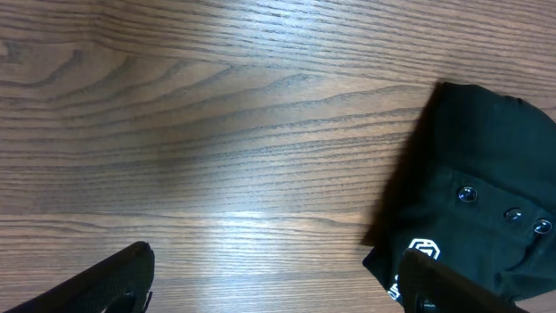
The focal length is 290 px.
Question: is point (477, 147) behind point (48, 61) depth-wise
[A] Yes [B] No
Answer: A

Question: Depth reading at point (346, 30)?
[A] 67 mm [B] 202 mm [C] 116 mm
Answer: B

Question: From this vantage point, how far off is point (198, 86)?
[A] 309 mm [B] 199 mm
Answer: B

